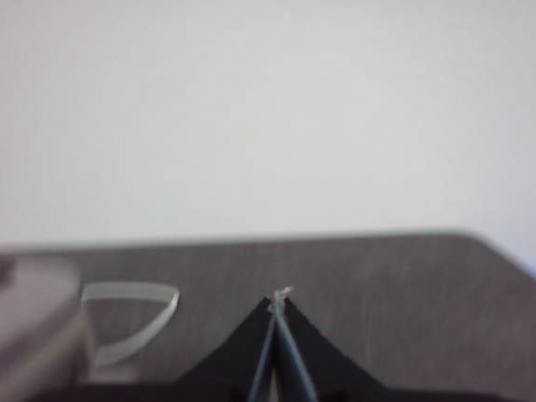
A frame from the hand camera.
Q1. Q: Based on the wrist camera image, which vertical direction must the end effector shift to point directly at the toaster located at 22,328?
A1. down

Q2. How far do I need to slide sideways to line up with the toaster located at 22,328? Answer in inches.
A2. left by 4.9 in

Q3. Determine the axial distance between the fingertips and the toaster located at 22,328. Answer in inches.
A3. ~2.2 in

